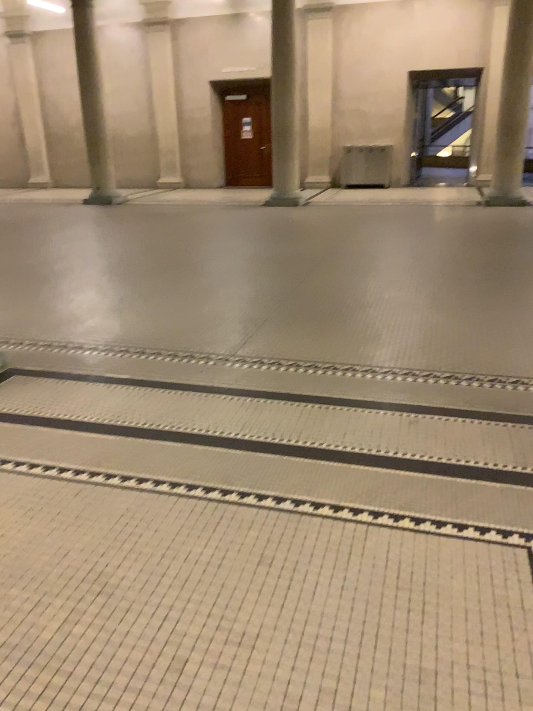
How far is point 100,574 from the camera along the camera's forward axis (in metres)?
2.09

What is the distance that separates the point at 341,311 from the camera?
16.1 feet

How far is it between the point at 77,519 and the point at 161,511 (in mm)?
337

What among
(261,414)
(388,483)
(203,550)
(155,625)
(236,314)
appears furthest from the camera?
(236,314)

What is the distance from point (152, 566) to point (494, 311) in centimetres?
356

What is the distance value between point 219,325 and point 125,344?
0.76m

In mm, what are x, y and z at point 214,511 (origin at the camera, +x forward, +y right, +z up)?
(2396, -209, -662)

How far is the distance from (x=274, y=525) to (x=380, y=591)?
19.5 inches

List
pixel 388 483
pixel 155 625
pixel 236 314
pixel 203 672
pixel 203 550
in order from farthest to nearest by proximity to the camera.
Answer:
1. pixel 236 314
2. pixel 388 483
3. pixel 203 550
4. pixel 155 625
5. pixel 203 672

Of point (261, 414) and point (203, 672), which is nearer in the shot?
point (203, 672)

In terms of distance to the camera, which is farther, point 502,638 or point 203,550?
point 203,550

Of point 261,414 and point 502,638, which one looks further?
point 261,414

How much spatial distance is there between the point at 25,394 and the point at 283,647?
242 cm

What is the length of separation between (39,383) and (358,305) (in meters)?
2.61

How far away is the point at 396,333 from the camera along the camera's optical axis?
4.41m

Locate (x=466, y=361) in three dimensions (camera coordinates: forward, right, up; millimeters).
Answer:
(3896, 1325, -88)

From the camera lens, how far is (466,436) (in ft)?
9.68

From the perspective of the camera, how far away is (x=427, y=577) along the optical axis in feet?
6.64

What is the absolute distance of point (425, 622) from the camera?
1.86 metres

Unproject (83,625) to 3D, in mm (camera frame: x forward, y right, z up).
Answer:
(1876, -578, -879)

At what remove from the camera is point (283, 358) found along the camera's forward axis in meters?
4.05

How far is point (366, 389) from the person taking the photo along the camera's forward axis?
11.6 ft

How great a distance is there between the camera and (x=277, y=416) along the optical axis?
3217mm
